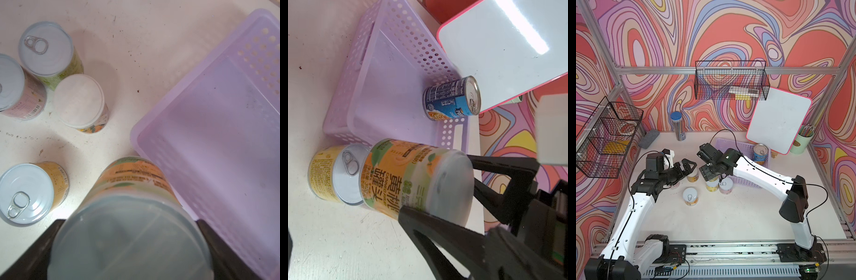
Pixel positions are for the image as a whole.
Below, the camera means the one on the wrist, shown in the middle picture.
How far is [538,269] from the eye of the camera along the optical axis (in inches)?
3.15

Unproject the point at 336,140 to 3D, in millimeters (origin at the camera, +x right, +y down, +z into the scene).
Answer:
(-141, 0, 299)

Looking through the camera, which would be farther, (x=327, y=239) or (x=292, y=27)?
(x=327, y=239)

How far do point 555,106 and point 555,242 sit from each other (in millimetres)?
83

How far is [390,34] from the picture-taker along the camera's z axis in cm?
40.3

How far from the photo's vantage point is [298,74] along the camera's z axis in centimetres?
25.1

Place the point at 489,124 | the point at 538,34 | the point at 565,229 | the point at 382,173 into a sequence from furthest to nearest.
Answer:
the point at 489,124 > the point at 538,34 > the point at 382,173 > the point at 565,229

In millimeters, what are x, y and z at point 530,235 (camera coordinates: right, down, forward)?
(64, 58, 157)

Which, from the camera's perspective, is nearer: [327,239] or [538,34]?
[327,239]

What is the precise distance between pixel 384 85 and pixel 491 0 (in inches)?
11.56

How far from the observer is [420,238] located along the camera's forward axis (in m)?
0.176

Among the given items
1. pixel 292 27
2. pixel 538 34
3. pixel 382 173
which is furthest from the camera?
pixel 538 34

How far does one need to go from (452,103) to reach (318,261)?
37.1 centimetres

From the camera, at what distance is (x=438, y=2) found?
23.41 inches

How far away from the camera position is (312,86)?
0.883 feet

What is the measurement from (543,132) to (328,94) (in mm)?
275

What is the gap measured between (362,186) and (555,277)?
0.581 feet

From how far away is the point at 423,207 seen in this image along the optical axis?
0.178m

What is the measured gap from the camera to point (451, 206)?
0.608 ft

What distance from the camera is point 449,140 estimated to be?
0.552 meters

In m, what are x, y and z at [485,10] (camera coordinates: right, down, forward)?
(0.124, -0.270, 0.472)

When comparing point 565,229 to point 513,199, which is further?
point 513,199

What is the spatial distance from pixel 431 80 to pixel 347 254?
39.8cm
